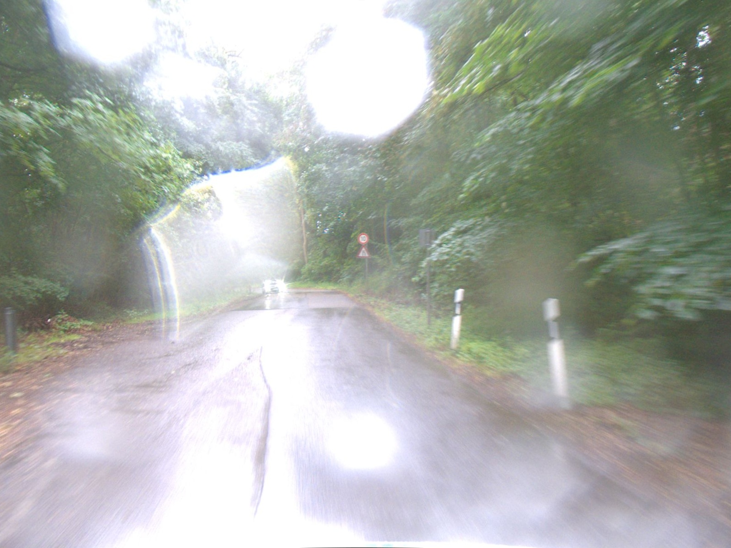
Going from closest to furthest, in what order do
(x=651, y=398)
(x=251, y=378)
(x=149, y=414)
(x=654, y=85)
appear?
(x=149, y=414) < (x=651, y=398) < (x=251, y=378) < (x=654, y=85)

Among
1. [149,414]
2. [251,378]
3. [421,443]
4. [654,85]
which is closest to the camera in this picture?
[421,443]

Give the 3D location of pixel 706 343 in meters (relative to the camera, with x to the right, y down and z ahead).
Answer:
(5.77, 1.12, 12.56)

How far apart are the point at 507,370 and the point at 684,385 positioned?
2598mm

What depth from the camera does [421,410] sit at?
821 cm

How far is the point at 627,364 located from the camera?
10782 millimetres

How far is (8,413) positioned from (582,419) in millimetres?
6267

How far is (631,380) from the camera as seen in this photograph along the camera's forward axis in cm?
977

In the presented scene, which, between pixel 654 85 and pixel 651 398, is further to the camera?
pixel 654 85

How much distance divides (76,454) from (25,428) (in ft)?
4.89

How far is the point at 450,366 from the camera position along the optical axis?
12107 mm

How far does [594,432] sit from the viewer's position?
7.16 metres

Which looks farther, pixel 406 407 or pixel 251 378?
pixel 251 378

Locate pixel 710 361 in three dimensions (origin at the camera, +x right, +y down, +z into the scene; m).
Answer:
(5.11, 1.24, 10.98)

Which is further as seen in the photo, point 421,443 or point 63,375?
point 63,375

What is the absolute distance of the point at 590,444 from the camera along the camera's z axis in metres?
6.63

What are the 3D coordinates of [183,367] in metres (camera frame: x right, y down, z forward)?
(-2.95, 1.45, 11.93)

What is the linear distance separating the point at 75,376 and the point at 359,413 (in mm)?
5313

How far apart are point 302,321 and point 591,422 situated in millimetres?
16154

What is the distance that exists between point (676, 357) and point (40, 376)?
31.5ft

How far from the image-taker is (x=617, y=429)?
7148mm

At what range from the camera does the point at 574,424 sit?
7520mm

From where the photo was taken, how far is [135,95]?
21.8 metres
